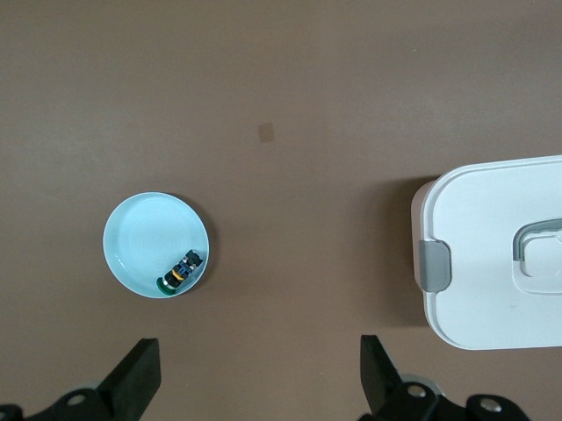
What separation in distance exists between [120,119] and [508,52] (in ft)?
2.078

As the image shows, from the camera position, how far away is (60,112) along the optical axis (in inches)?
22.69

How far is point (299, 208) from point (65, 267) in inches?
17.15

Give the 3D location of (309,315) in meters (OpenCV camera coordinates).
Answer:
(0.045, 0.177, 0.595)

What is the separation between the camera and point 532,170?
0.403 meters

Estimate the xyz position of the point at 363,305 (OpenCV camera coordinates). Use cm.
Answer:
(13.7, 15.8, 58.7)

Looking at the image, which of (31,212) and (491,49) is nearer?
(491,49)

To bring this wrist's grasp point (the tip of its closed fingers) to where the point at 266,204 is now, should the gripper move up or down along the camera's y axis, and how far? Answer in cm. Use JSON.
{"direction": "up", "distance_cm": 7.8}

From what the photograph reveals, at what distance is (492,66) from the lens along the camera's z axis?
1.730ft

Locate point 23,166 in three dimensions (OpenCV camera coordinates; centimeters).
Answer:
(-45.7, -8.5, 59.2)

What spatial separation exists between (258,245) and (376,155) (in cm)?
24.6

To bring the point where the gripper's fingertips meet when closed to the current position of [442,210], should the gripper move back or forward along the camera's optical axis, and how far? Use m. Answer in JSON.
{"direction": "forward", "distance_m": 0.246}

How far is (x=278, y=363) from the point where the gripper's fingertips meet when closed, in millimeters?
491

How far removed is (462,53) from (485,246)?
1.035ft

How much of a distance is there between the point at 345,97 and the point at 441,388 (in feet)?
1.737

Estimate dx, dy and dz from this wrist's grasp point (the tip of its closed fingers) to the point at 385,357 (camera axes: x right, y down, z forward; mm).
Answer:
(49, -8, -37)

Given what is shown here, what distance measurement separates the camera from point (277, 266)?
587 millimetres

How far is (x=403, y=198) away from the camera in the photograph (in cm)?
56.1

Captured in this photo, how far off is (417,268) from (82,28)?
0.660 m

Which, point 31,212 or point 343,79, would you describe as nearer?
point 343,79

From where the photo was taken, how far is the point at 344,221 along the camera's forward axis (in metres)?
0.571

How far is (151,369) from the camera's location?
141mm

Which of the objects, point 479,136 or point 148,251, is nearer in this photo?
point 479,136

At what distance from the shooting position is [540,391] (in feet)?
1.925

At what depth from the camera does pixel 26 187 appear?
59.6 cm

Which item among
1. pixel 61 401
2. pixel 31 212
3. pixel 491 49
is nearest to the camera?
pixel 61 401

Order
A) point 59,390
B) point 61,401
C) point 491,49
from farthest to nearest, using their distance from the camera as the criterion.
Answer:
point 59,390 > point 491,49 > point 61,401
